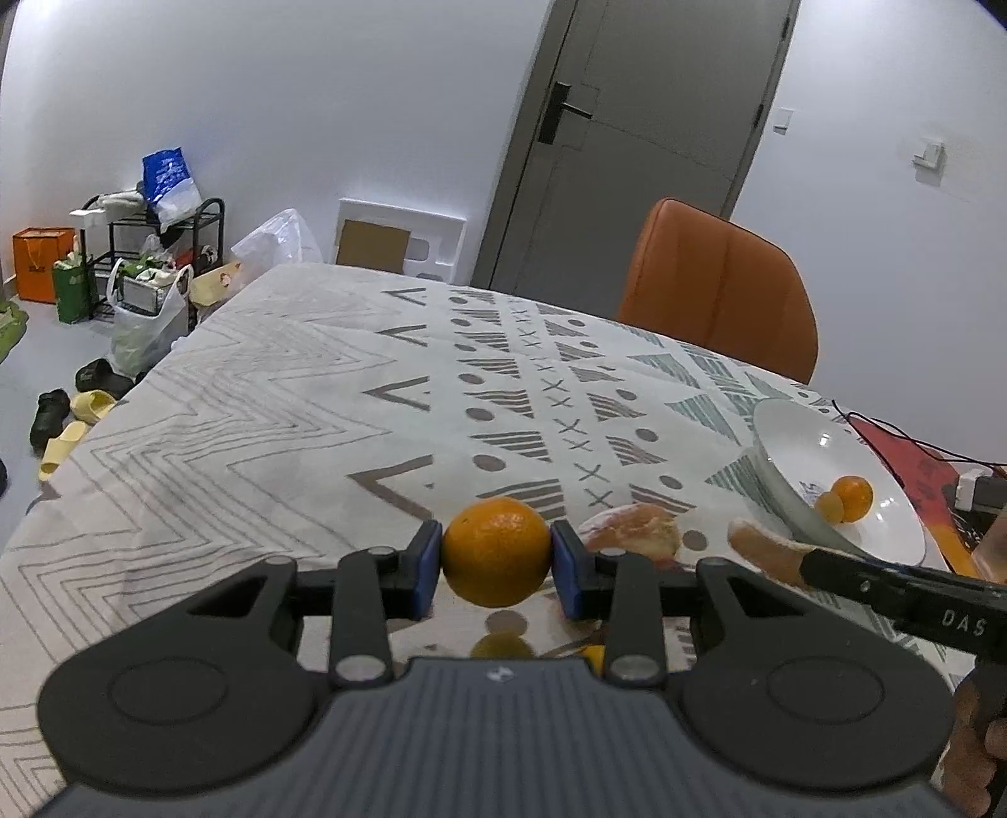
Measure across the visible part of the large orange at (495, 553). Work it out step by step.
Actual size ≈ 3.2 cm
Endpoints: (495, 498), (495, 607)
Size in pixels = 607 - 498 = 109 px
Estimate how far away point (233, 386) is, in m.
0.255
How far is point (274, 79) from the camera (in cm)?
115.4
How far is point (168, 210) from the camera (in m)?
1.179
